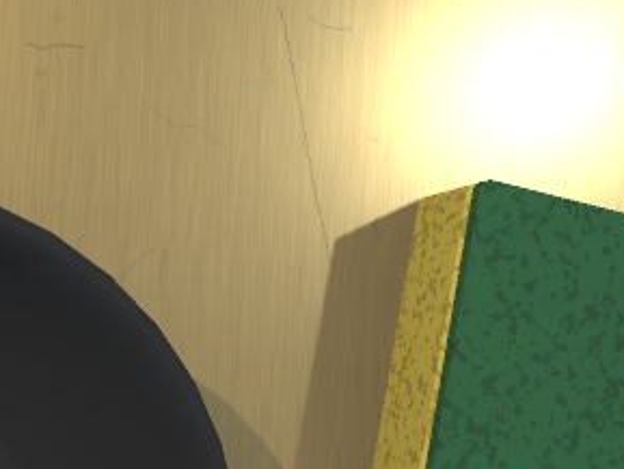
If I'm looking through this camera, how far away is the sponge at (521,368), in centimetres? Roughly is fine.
Approximately 23cm.

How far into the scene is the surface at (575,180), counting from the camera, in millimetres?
That's 286mm.

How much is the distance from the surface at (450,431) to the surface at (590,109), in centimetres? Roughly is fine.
About 13cm.

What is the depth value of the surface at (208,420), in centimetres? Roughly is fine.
19cm from the camera.

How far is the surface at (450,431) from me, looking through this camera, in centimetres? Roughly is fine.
22cm from the camera.

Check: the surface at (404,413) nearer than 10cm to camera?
No.

